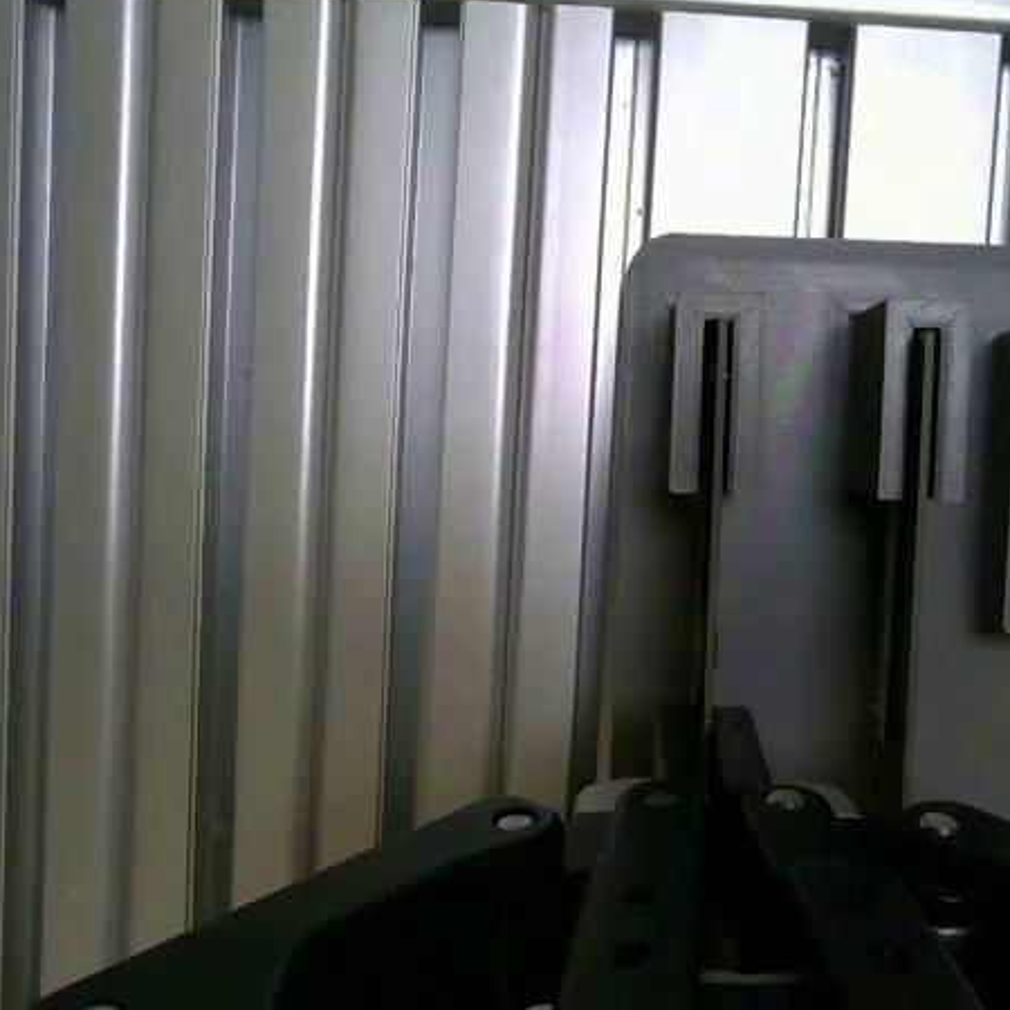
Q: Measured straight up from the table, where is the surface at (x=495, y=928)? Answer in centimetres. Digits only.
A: 8.7
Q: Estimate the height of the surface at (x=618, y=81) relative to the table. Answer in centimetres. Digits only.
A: 0.0
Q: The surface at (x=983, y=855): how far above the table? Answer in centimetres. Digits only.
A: 9.0
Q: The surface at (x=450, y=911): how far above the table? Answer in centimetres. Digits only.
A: 9.2
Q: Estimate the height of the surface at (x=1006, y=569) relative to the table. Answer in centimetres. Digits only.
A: 1.7
